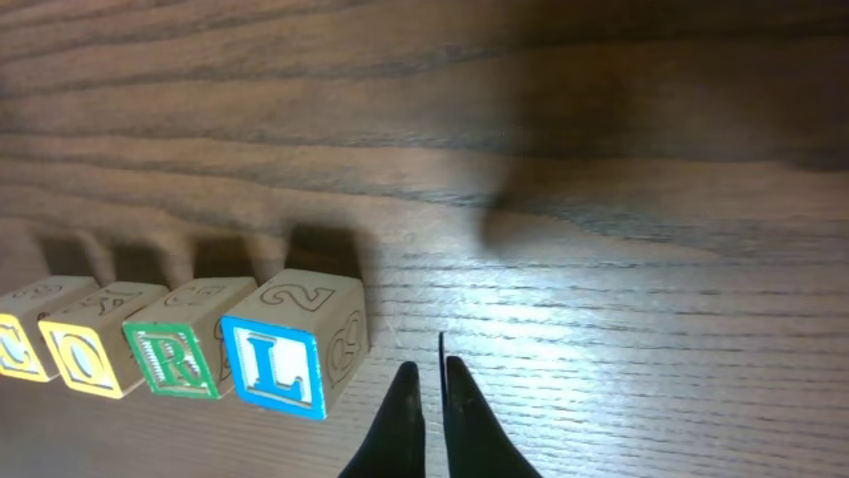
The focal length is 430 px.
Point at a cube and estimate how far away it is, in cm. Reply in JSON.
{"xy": [296, 333], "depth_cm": 11.1}
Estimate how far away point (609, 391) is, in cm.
12.2
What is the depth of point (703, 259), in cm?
10.2
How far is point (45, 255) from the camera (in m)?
0.184
